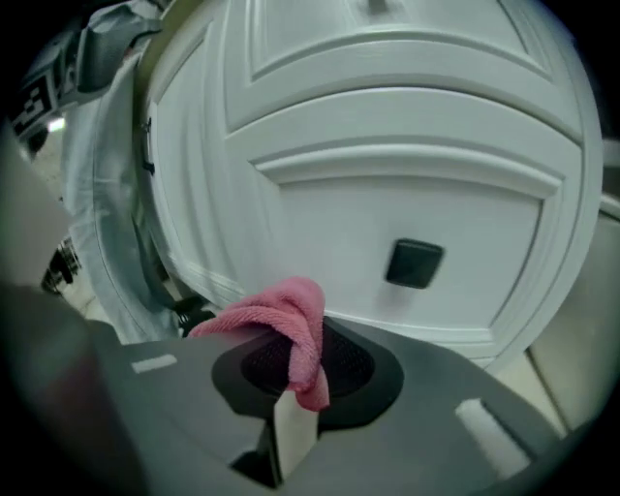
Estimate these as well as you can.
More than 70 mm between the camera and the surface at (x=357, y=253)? yes
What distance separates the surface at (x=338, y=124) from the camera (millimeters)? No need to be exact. 70
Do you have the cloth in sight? yes
